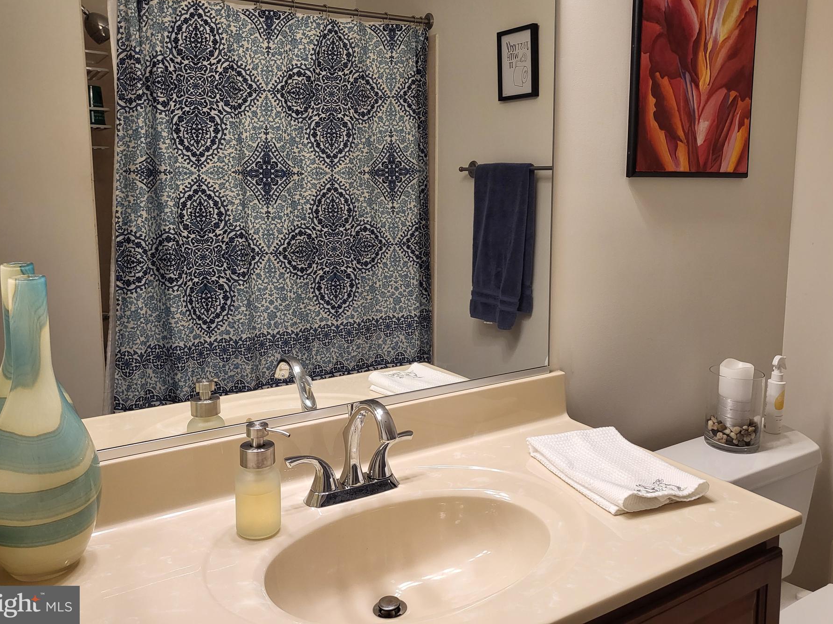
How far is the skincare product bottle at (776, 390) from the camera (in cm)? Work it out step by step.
Edge pixels: (778, 355), (772, 434)
Physical size ≈ 19.9 cm
Size in pixels = √((778 - 772)² + (434 - 355)²) = 79 px
Focal length ≈ 720 px
Distance = focal length · physical size / size in pixels = 720 · 19.9 / 79 = 181.4 cm
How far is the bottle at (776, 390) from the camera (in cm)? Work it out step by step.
Edge pixels: (778, 354), (772, 434)
Physical size ≈ 20.0 cm
Size in pixels = √((778 - 772)² + (434 - 354)²) = 80 px
Distance = focal length · physical size / size in pixels = 720 · 20.0 / 80 = 180.0 cm
